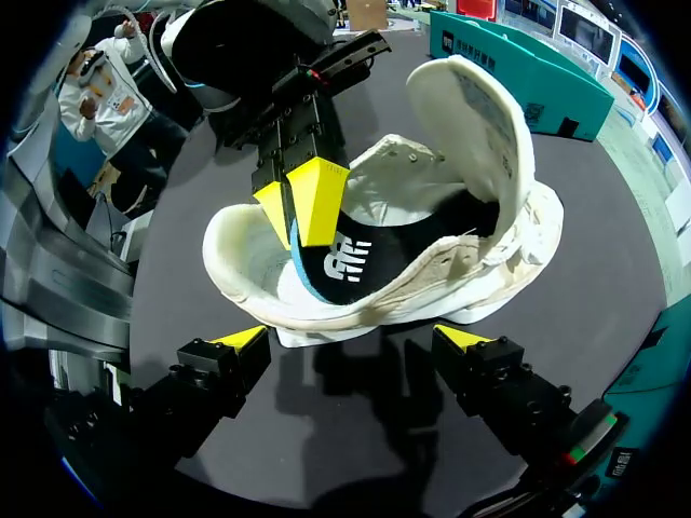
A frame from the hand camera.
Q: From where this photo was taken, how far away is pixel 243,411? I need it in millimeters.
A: roughly 156mm
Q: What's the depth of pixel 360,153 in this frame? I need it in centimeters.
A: roughly 26.5cm
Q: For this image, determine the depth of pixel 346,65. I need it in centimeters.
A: roughly 9.6cm
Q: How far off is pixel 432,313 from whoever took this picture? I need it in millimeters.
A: roughly 128mm
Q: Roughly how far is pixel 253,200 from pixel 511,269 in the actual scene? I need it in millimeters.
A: roughly 272mm
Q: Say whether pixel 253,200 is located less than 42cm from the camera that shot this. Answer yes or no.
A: yes
